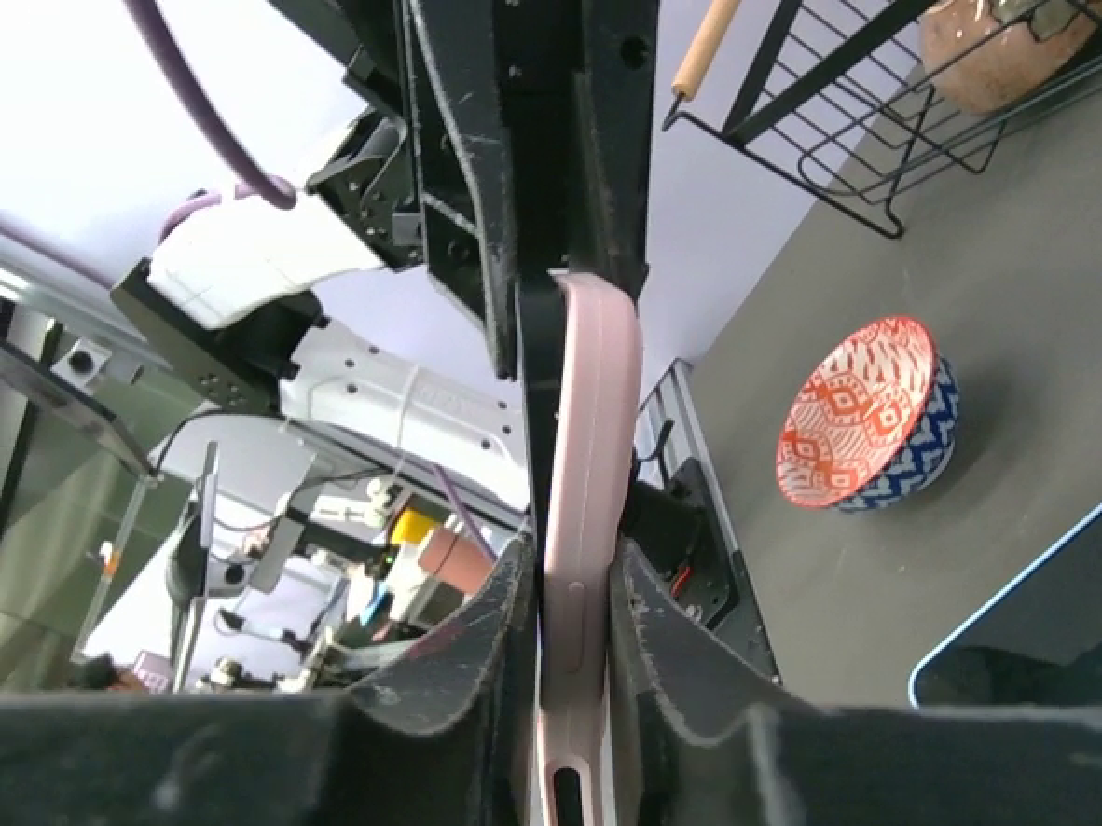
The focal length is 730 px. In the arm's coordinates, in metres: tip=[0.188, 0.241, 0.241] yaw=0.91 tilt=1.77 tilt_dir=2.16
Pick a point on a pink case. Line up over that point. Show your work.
Pink case: at (603, 349)
Going straight down, the gripper lands: right of the image
Gap right in the image ≈ 0.042 m, after correcting for the viewing angle (in raw pixels, the point is left of the landing spot)
Gap up in the image ≈ -0.010 m
Image right, in the arm's axes = (cos(yaw), sin(yaw)) = (cos(0.91), sin(0.91)) = (0.614, 0.790)
Image up, in the arm's axes = (-sin(yaw), cos(yaw)) = (-0.790, 0.614)
Move = gap right · image right + gap up · image up = 0.042 · (0.614, 0.790) + (-0.010) · (-0.790, 0.614) = (0.034, 0.027) m
Target = tip + move = (0.188, 0.241) + (0.034, 0.027) = (0.222, 0.268) m
Length of the move = √(0.034² + 0.027²) = 0.043 m
Lined up already (within 0.02 m)? 0.043 ≥ 0.02, so no
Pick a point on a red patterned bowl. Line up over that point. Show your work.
Red patterned bowl: at (871, 418)
Going straight down, the gripper lands: right of the image
Gap right in the image ≈ 0.011 m, after correcting for the viewing angle (in raw pixels, the point is left of the landing spot)
Gap up in the image ≈ 0.276 m
Image right, in the arm's axes = (cos(yaw), sin(yaw)) = (cos(0.91), sin(0.91)) = (0.614, 0.790)
Image up, in the arm's axes = (-sin(yaw), cos(yaw)) = (-0.790, 0.614)
Move = gap right · image right + gap up · image up = 0.011 · (0.614, 0.790) + 0.276 · (-0.790, 0.614) = (-0.211, 0.178) m
Target = tip + move = (0.188, 0.241) + (-0.211, 0.178) = (-0.023, 0.419) m
Length of the move = √((-0.211)² + 0.178²) = 0.276 m
Lined up already (within 0.02 m)? 0.276 ≥ 0.02, so no
